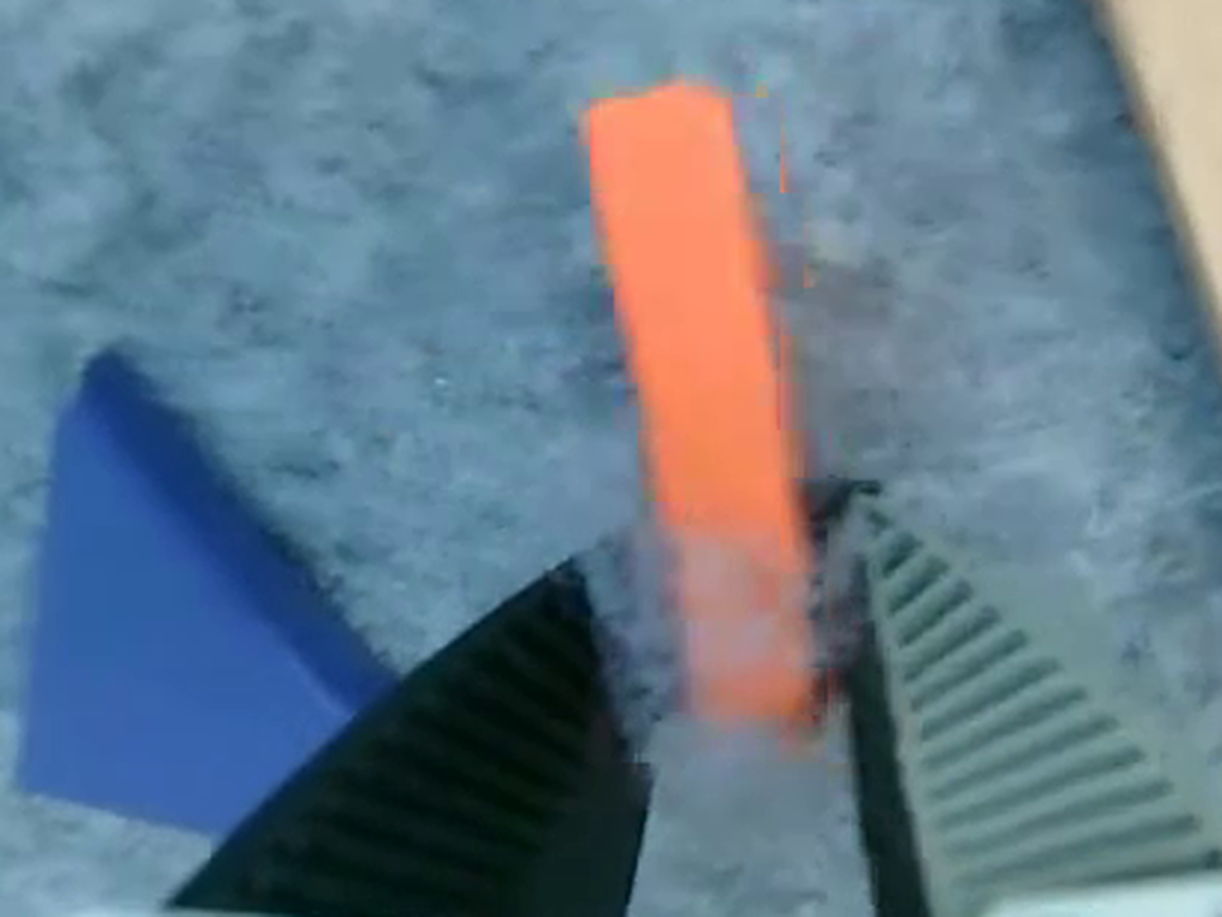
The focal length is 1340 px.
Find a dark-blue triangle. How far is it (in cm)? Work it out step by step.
Position in the image: (143, 618)
Endpoints: (23, 713), (259, 510)
Apparent size = sqrt((259 - 23)^2 + (713 - 510)^2) = 311 px
True size: about 2.7 cm
Distance = focal length * true size / apparent size = 1340 * 2.7 / 311 = 11.6 cm
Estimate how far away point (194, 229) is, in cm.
10.3
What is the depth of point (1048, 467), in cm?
11.4
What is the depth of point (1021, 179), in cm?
10.1
